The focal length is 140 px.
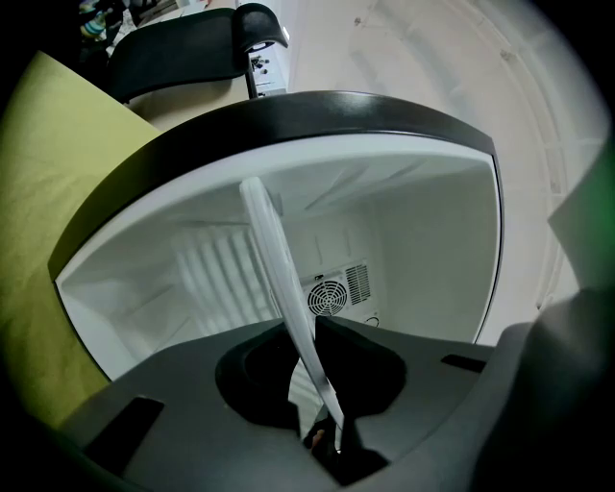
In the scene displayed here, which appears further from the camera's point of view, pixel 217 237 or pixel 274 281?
pixel 217 237

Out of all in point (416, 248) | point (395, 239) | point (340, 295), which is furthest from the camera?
point (340, 295)

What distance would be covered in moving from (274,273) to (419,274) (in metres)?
0.246

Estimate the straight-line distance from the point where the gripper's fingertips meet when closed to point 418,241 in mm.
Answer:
192

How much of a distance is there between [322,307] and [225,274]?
199mm

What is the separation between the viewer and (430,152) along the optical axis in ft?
0.200

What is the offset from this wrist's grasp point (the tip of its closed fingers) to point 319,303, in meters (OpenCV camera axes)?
(0.012, 0.061, 0.168)

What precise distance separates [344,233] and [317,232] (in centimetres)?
5.3

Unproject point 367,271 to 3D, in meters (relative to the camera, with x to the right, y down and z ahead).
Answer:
(0.124, 0.054, 0.294)

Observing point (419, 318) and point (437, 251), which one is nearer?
point (437, 251)

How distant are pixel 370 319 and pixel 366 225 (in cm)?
22.8

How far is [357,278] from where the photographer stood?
0.959ft

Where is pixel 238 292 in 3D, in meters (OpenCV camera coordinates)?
(-0.135, 0.089, 0.254)

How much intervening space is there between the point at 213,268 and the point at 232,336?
0.713 ft

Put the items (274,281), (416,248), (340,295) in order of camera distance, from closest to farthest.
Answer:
(274,281) → (416,248) → (340,295)

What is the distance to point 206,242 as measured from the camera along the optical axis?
228 mm

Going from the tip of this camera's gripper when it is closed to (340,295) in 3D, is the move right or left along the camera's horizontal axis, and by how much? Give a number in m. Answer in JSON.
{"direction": "right", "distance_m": 0.057}

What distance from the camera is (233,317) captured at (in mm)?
257

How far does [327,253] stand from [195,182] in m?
0.243

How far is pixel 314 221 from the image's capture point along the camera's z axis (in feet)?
0.862

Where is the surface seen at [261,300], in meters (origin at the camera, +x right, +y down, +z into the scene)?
(-0.093, 0.106, 0.265)

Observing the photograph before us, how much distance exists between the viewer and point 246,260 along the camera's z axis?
0.816 feet

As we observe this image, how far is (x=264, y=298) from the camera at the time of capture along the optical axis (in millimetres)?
266

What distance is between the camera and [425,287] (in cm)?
19.5

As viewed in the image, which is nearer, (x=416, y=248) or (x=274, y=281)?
(x=274, y=281)

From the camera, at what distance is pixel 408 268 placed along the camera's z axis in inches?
8.92

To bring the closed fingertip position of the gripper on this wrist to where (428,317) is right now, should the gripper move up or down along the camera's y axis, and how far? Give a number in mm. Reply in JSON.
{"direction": "down", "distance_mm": 69}
